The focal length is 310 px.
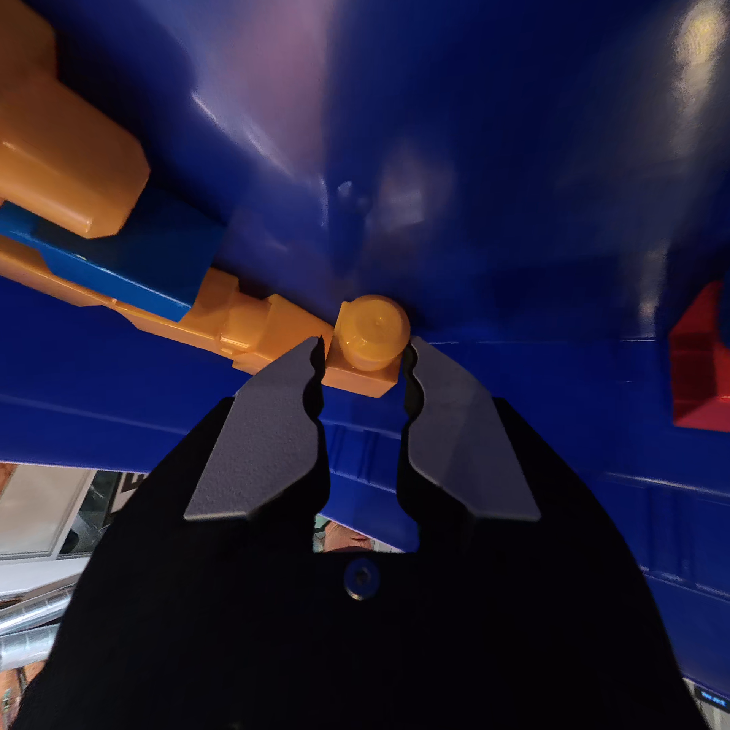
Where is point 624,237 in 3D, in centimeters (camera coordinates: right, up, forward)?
(6.2, 3.0, 7.3)

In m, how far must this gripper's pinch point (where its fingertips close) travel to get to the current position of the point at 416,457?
0.078

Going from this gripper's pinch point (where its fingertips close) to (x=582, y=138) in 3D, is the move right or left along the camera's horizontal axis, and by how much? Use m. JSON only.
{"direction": "right", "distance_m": 0.039}

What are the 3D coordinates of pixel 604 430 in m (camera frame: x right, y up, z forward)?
(0.085, -0.023, 0.109)

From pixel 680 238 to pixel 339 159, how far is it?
8.0cm

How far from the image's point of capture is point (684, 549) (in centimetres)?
9.2

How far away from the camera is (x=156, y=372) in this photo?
0.161 metres

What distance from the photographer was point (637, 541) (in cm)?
9.9

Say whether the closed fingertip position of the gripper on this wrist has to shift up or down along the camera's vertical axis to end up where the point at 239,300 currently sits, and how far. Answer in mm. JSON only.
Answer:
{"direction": "up", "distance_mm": 19}

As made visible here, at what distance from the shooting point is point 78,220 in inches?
2.70

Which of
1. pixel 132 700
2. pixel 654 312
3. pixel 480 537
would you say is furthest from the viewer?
pixel 654 312

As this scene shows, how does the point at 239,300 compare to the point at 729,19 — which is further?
the point at 239,300

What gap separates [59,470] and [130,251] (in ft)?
13.286

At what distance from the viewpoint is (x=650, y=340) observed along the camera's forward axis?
108 millimetres

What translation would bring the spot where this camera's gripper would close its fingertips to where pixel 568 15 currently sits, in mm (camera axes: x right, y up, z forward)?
(28, 37, -101)

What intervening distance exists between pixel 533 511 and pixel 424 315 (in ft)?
0.284

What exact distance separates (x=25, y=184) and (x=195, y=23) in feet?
0.148

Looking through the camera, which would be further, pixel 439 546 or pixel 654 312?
pixel 654 312

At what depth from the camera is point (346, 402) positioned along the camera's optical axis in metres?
0.182

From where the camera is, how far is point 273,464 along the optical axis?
0.072 m

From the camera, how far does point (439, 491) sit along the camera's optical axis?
0.216ft

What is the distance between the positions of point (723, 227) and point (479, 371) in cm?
8.6

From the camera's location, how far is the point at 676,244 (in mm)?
71

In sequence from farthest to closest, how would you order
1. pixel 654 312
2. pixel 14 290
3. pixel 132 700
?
1. pixel 14 290
2. pixel 654 312
3. pixel 132 700

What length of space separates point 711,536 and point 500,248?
0.343ft

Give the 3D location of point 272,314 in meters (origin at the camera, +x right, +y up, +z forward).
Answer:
(-0.043, 0.024, 0.144)
